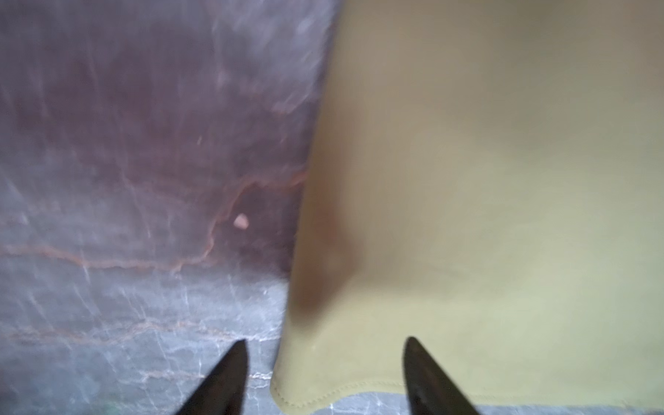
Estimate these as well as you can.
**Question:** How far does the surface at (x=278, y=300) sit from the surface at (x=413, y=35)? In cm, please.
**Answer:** 13.2 centimetres

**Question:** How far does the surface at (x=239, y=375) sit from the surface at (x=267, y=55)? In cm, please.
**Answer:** 11.6 centimetres

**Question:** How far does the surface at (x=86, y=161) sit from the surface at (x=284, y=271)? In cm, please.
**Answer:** 10.0 centimetres

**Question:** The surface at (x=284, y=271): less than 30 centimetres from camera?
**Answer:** Yes

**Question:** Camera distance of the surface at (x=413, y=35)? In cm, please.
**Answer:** 10.8 centimetres

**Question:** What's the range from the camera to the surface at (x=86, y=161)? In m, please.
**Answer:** 0.107 metres

